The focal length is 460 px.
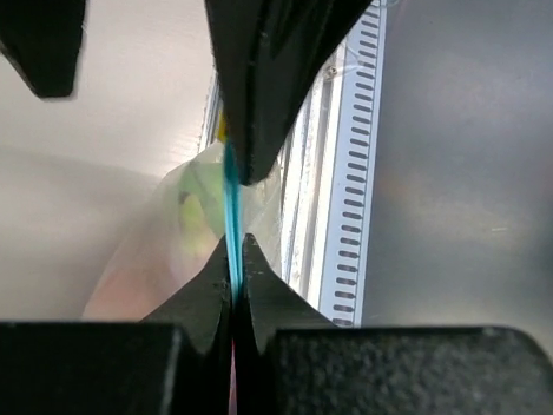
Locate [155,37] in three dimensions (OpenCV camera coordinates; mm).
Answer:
(-101, -141, 369)

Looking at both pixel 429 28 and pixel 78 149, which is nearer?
pixel 78 149

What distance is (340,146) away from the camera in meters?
0.41

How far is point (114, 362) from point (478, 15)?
1.846 feet

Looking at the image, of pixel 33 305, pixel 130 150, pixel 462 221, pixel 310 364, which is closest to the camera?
pixel 310 364

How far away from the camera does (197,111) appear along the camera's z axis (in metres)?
0.37

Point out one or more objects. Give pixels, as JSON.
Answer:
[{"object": "zipper", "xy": [231, 203]}]

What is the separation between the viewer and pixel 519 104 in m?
0.50

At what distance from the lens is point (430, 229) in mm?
433

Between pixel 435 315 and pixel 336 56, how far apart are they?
0.25 m

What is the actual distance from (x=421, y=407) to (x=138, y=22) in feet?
1.29

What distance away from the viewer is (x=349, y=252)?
399 millimetres

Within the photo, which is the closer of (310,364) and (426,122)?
(310,364)

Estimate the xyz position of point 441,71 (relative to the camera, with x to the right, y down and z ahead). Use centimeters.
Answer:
(16.5, -13.7, 46.9)

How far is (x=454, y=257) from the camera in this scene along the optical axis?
436 mm

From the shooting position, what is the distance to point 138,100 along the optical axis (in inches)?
13.99

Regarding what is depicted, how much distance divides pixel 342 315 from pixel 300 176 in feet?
0.40

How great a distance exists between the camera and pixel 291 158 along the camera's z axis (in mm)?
396
